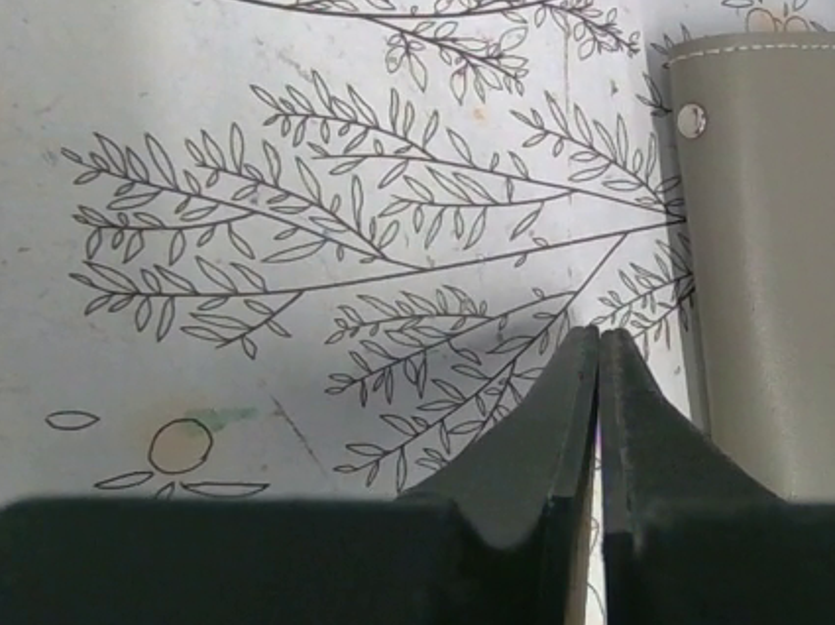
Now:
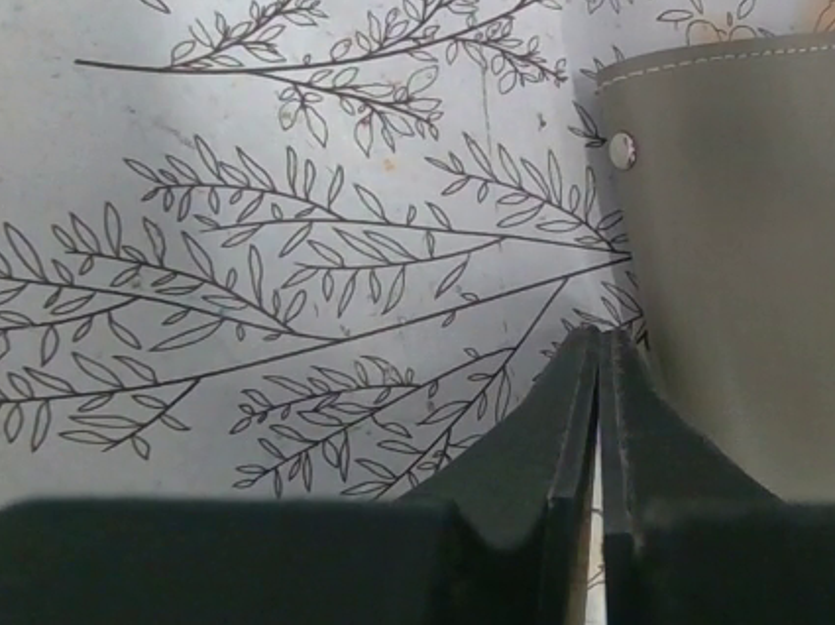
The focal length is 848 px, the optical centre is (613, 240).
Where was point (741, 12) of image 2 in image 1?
[796, 5]
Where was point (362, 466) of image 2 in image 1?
[437, 386]
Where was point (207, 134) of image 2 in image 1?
[323, 70]
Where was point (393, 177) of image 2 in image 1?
[481, 126]
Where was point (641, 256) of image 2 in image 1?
[695, 221]
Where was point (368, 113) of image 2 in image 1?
[463, 64]
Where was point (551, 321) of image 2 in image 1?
[609, 271]
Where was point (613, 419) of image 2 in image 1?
on the gripper
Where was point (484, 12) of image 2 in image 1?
out of view
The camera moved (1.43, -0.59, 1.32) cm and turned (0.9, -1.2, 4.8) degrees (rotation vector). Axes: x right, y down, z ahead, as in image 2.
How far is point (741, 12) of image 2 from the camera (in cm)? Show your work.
In image 1: (796, 5)
Lens distortion: small
Without the rotation = (796, 5) rotated by (-0.9, 1.2, -4.8) degrees = (794, 3)
Parallax in x = 794 - 741 = 53 px
Pixels from centre = 794 - 613 = 181 px
Depth = (focal length * move right - pixels from centre * move ahead) / parallax = (848 * 1.43 - 181 * 1.32) / 53 = (1212.64 - 238.92) / 53 = 973.72 / 53 = 18.4 cm
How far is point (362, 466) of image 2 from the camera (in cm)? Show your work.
In image 1: (437, 386)
Lens distortion: small
Without the rotation = (437, 386) rotated by (-0.9, 1.2, -4.8) degrees = (468, 413)
Parallax in x = 468 - 362 = 106 px
Pixels from centre = 468 - 613 = -145 px
Depth = (focal length * move right - pixels from centre * move ahead) / parallax = (848 * 1.43 - (-145) * 1.32) / 106 = (1212.64 - (-191.4)) / 106 = 1404.04 / 106 = 13.2 cm
